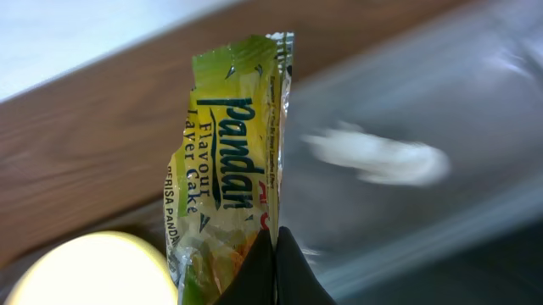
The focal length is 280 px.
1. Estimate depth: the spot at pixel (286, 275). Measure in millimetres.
~62 mm
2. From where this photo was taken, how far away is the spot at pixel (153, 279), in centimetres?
~26.5 cm
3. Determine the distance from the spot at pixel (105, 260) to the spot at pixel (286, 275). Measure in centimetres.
~28.5 cm
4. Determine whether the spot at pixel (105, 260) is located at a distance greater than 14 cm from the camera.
yes
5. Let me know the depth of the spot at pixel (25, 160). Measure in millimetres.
~339 mm
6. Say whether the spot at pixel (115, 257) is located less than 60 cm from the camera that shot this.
yes
